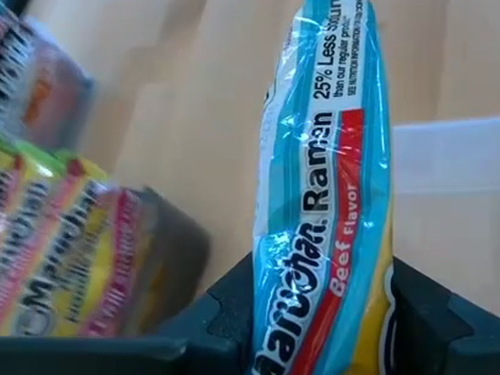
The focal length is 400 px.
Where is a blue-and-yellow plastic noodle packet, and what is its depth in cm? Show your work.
Pixel: (329, 173)
Opposite edges: (258, 181), (390, 188)
Apparent size = sqrt((390 - 258)^2 + (188 - 181)^2) = 132 px
Real size ≈ 2.6 cm
Depth = focal length * real size / apparent size = 400 * 2.6 / 132 = 7.9 cm
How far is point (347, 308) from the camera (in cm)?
6.7
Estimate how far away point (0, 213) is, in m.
0.25
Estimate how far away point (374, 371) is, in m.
0.07
